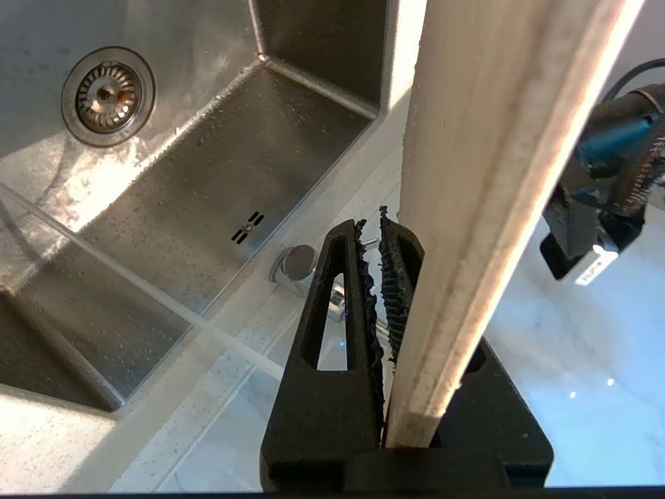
pixel (308, 207) observed depth: 574mm
range to pixel (102, 166): 531mm
estimated depth of pixel (664, 355): 573mm
shallower of pixel (143, 161) and pixel (98, 50): pixel (98, 50)
lens-to-pixel (219, 59) distance: 601mm
